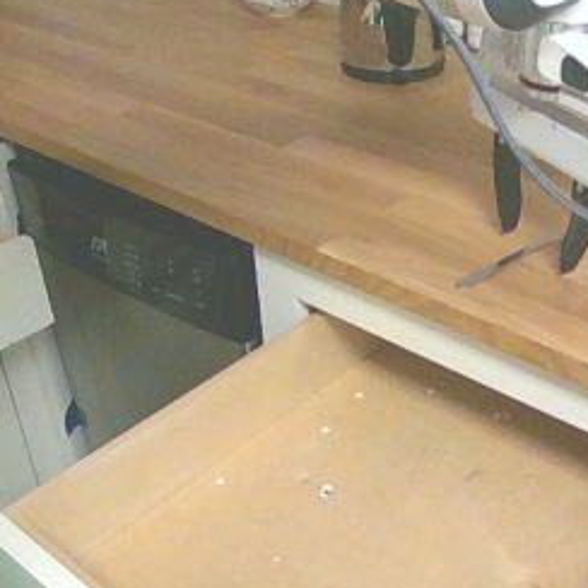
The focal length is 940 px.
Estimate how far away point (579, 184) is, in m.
0.769
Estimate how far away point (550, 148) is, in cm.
77.7
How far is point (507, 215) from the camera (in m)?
0.874
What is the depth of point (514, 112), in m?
0.807
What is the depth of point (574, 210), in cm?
78.4
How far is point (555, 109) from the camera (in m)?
0.762
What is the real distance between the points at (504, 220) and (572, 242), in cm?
9.6
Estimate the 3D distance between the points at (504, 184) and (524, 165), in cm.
2.5
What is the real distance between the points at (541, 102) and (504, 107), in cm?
4.8
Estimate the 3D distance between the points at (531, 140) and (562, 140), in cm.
4.2
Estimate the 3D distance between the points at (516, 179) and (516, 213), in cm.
3.6
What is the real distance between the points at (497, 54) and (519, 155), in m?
0.093
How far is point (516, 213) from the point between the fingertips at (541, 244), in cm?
4.2
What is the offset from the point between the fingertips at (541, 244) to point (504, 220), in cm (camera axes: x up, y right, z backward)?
2.4, -3.0, -2.2
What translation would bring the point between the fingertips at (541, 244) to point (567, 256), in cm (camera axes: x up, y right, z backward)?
-1.3, 1.5, 4.7
